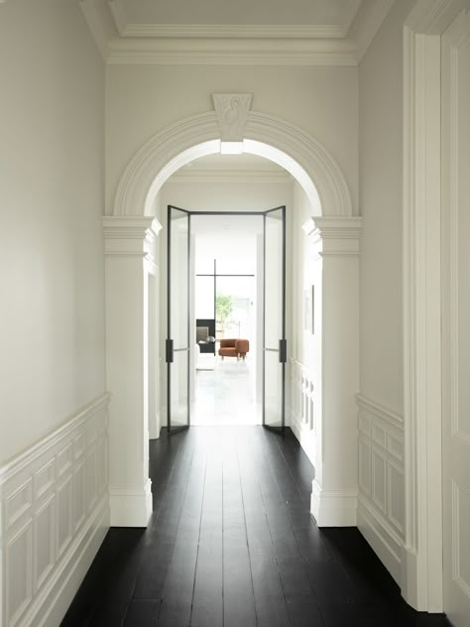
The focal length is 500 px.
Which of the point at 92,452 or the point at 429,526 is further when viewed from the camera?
the point at 92,452

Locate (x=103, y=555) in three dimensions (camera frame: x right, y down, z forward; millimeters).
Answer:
(-825, 1517, 3158)

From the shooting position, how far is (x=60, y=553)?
255 centimetres

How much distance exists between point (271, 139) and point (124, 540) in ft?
9.81

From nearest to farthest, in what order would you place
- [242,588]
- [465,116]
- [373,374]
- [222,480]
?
[465,116]
[242,588]
[373,374]
[222,480]

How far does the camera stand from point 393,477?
297cm

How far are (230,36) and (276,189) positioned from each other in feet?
11.5

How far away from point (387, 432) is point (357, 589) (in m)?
0.89

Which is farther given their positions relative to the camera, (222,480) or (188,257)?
(188,257)

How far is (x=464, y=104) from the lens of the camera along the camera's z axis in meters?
2.37

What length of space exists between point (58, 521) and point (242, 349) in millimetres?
14861

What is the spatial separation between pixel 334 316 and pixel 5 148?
96.5 inches

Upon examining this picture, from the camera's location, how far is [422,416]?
2611mm

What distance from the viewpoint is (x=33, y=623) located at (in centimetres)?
214

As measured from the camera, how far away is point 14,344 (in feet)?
6.49

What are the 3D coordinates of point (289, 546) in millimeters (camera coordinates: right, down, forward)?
(355, 1529, 3307)

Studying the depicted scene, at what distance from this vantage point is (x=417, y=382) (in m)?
2.62

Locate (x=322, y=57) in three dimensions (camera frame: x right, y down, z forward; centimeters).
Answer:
(64, -187, 367)

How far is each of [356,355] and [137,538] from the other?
1983 mm

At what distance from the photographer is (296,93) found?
3.70 meters

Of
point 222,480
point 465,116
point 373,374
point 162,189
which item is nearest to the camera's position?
point 465,116

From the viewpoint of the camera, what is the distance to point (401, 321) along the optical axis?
9.27 ft

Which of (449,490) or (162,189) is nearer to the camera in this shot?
(449,490)
